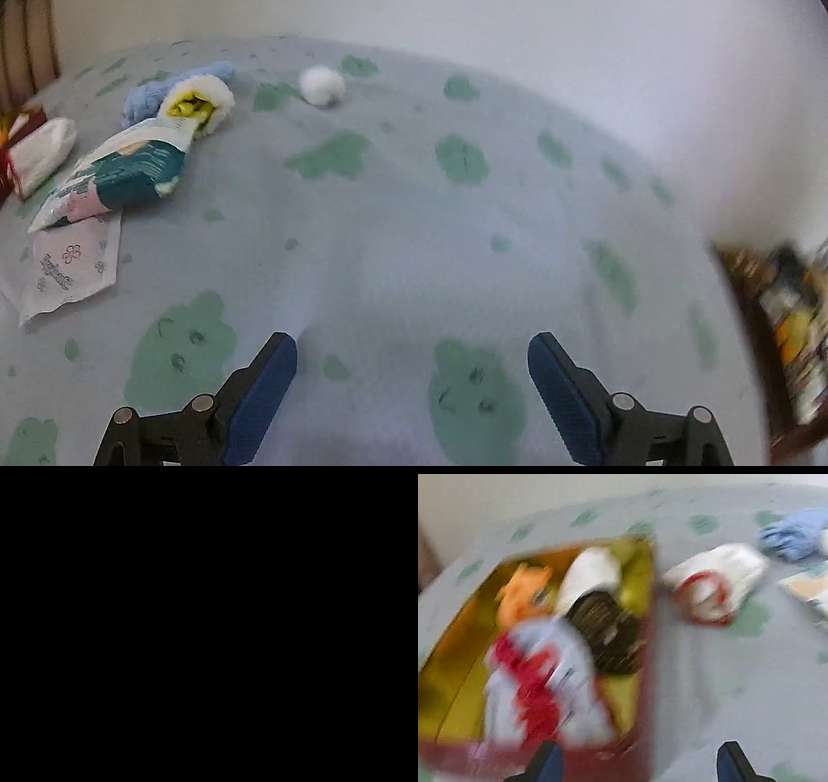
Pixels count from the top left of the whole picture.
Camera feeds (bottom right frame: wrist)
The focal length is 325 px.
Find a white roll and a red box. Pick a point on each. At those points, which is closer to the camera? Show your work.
White roll: pixel (591, 573), depth: about 29.5 cm
Red box: pixel (591, 769), depth: about 15.7 cm
Compare the depths: 15.7 < 29.5
Answer: red box
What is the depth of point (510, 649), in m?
0.224
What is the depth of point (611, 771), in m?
0.157
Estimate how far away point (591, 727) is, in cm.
18.9
